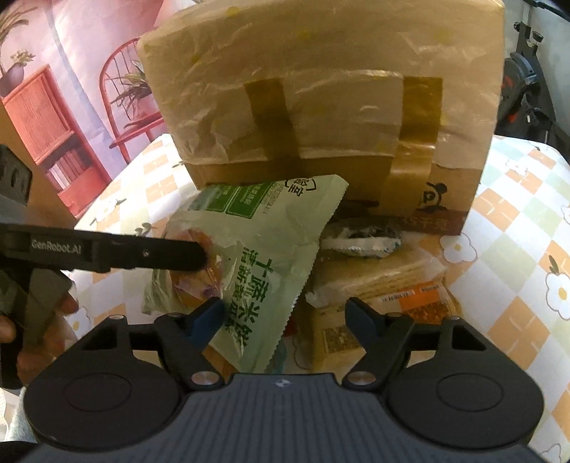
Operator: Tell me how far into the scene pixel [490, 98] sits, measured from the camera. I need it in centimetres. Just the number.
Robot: 11.8
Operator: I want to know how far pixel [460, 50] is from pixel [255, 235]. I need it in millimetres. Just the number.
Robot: 174
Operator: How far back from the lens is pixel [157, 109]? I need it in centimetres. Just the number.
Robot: 86.7
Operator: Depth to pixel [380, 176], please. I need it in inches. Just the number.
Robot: 8.0
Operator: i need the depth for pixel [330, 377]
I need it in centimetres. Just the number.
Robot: 5.7
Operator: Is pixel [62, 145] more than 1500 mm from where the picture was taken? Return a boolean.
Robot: false
